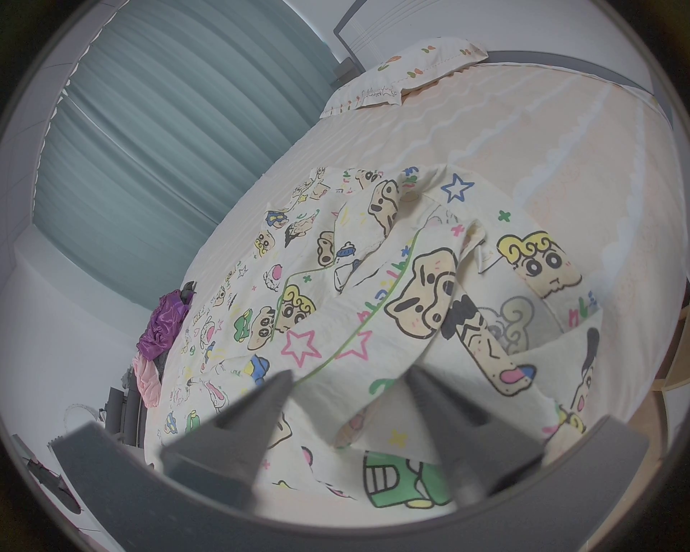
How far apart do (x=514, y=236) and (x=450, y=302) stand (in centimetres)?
5.5

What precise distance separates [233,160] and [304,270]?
155.6 cm

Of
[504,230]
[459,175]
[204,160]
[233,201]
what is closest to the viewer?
[504,230]

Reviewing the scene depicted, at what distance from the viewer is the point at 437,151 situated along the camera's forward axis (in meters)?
0.169

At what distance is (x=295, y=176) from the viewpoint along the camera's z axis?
445 millimetres

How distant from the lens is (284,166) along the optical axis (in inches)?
26.33

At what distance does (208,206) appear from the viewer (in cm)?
129.4

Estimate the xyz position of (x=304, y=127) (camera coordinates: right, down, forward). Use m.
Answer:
(-0.314, -1.148, 1.179)

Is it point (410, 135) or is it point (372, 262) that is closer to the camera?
point (372, 262)

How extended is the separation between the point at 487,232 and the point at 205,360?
390 millimetres

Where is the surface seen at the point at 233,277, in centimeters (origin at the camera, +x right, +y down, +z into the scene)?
(-21.3, 0.3, 32.2)

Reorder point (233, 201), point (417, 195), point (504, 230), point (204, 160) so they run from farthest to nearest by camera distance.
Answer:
point (233, 201) → point (204, 160) → point (417, 195) → point (504, 230)

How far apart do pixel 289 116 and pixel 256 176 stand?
0.542m

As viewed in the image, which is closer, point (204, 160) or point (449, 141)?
point (449, 141)

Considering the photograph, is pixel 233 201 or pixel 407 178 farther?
pixel 233 201

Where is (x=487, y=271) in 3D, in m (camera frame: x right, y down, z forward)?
(0.081, -0.003, 0.090)

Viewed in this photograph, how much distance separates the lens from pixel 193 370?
0.865ft

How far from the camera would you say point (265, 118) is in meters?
1.041

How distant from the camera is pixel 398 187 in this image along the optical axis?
134mm

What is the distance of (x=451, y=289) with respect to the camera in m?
0.091

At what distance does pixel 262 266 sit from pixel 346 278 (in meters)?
0.173

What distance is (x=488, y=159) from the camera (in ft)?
0.408

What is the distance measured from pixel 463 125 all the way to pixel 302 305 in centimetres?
27.8
